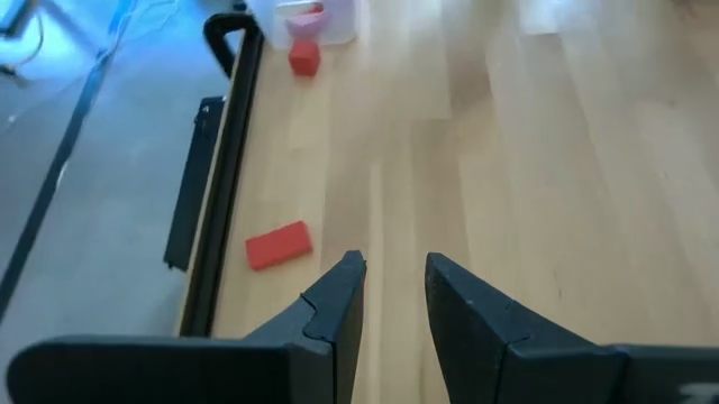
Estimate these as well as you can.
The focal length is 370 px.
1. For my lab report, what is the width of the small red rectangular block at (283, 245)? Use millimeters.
31 mm, roughly.
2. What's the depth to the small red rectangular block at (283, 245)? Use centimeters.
35.2 cm or so.
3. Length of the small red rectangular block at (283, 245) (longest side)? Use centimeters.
6.1 cm end to end.
